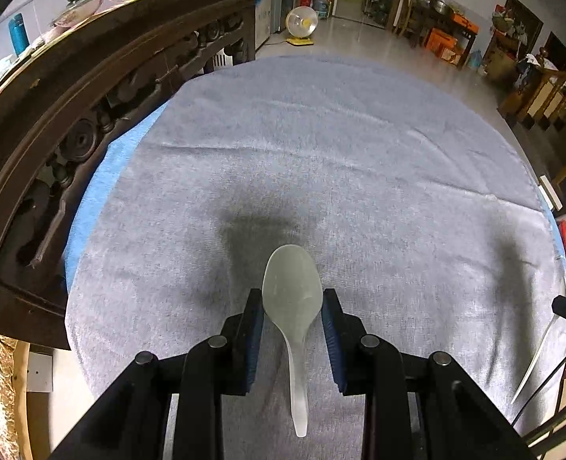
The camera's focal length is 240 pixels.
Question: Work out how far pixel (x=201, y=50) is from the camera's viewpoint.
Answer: approximately 395 millimetres

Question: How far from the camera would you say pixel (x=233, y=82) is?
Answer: approximately 357 millimetres

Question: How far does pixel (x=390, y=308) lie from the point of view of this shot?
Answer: approximately 200 millimetres

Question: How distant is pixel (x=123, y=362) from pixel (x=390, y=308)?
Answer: approximately 251 millimetres

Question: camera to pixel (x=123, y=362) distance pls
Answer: approximately 160 millimetres

